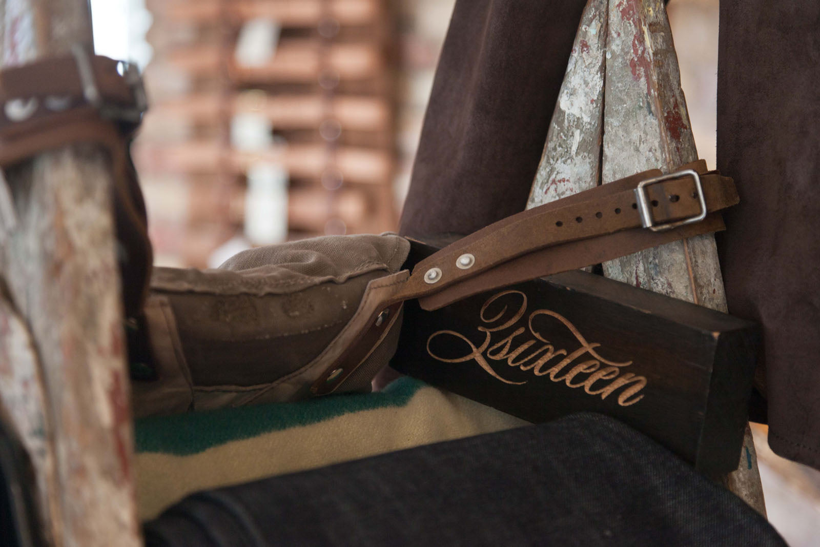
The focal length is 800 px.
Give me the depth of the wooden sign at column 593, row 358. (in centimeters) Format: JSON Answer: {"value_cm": 47.4}
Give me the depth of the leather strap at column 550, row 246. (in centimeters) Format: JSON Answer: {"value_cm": 48.1}
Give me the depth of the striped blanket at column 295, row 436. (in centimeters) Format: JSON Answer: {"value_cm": 45.1}
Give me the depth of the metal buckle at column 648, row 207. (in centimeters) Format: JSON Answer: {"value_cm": 46.8}
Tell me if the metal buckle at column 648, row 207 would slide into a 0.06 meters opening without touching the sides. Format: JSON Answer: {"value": true}
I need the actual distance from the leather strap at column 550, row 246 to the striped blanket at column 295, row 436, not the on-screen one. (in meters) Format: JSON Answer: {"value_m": 0.186}
